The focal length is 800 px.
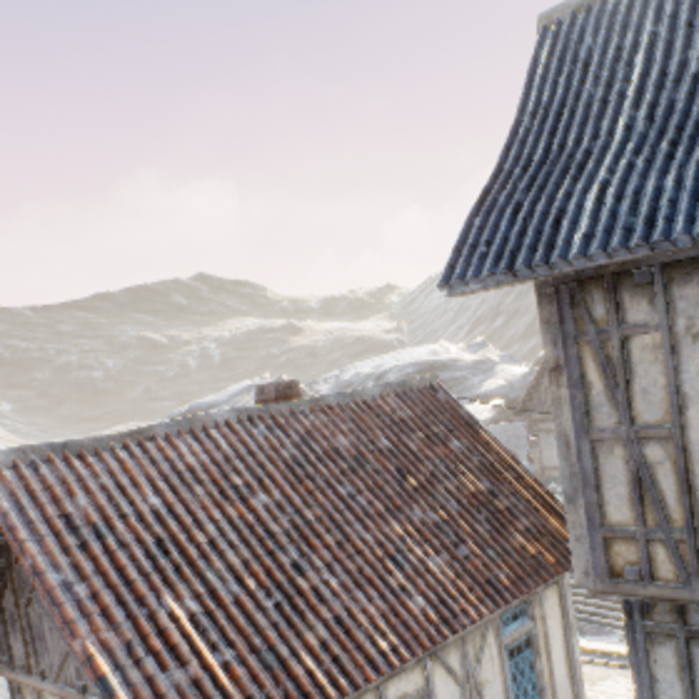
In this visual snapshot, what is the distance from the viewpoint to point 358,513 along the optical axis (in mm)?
10668

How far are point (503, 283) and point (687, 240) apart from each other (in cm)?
179

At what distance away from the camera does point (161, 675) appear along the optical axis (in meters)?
7.83

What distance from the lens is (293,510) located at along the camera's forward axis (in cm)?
1034

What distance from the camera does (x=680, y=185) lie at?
20.1ft

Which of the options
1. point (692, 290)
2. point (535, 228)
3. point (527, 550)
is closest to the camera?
point (692, 290)

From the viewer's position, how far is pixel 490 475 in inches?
497

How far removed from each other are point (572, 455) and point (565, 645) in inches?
214

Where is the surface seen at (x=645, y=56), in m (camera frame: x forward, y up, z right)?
(7.56, 2.76, 2.85)

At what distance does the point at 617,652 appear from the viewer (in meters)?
14.6

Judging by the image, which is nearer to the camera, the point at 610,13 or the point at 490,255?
the point at 490,255

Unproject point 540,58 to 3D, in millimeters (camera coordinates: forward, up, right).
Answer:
(8956, 3173, 2173)

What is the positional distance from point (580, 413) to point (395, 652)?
386cm

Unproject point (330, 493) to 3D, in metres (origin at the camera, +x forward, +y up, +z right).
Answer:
(10.88, -2.00, -0.19)

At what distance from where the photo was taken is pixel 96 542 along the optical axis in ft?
29.2

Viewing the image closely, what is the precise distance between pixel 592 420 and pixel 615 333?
833 mm

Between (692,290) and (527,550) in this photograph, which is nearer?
(692,290)

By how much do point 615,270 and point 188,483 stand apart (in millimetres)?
5888

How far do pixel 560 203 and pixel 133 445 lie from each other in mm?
6143

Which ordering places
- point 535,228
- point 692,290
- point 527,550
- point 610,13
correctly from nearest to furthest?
point 692,290, point 535,228, point 610,13, point 527,550

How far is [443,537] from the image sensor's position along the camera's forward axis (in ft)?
35.7

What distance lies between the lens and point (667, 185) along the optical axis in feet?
20.5
